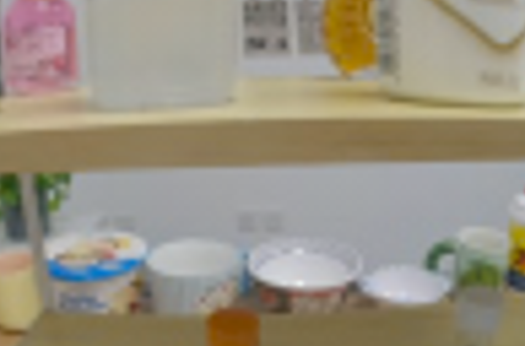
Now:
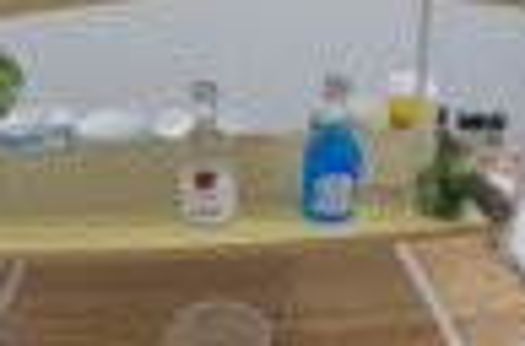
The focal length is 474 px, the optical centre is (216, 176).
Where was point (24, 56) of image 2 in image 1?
hidden
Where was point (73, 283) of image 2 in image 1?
out of view
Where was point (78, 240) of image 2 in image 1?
out of view
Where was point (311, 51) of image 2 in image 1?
hidden
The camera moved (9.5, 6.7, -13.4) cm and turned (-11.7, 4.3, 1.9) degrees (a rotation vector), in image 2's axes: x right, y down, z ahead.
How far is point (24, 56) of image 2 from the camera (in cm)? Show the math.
Match in image 1: hidden, so can't triangulate
Estimated depth ≈ 200.5 cm
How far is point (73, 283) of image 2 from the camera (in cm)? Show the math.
Match in image 1: out of view, so can't triangulate
Estimated depth ≈ 52.2 cm
